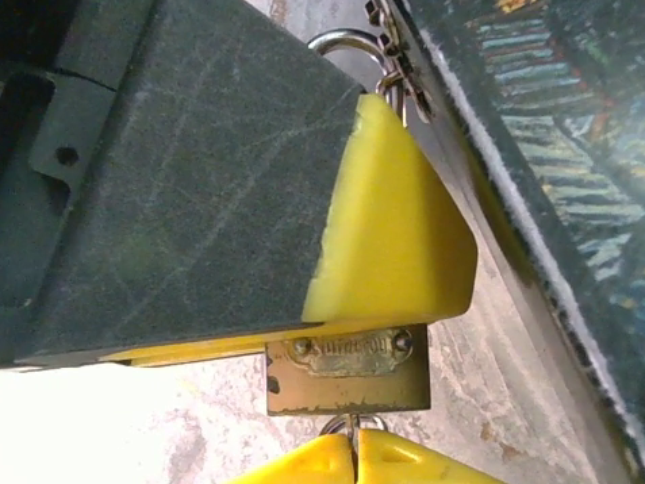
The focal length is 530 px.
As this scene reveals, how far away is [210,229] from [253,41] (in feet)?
0.092

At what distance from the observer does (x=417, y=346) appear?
94 mm

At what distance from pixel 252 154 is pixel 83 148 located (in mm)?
24

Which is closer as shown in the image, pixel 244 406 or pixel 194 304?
pixel 194 304

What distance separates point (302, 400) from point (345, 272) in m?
0.033

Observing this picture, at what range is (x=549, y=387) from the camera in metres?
0.135

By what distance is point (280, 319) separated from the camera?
2.68 inches

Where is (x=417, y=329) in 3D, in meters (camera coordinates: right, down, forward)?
(0.017, 0.016, 0.094)

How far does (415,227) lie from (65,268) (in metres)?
0.048

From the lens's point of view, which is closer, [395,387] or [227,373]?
[395,387]

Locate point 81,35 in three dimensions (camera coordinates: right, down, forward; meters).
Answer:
(-0.034, -0.029, 0.078)

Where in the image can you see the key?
(356, 423)

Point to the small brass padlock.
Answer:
(349, 371)

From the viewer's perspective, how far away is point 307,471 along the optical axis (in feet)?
0.247

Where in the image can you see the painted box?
(619, 138)

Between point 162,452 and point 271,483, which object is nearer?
point 271,483

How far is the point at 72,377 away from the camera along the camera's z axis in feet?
0.729

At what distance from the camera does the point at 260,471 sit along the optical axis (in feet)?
0.248

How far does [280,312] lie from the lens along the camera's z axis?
68 mm

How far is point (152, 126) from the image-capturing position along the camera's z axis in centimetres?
7.1
